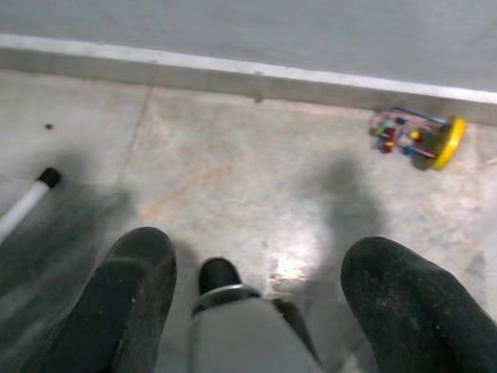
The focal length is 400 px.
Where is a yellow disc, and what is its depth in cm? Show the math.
Position in the image: (453, 135)
Opposite edges: (437, 170), (460, 117)
Span in pixels = √((460 - 437)² + (170 - 117)²) = 58 px
Physical span ≈ 8.5 cm
Depth = focal length × physical span / span in pixels = 400 × 8.5 / 58 = 58.6 cm
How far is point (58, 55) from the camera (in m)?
0.600
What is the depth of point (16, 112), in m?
0.661
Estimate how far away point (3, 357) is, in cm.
63.7
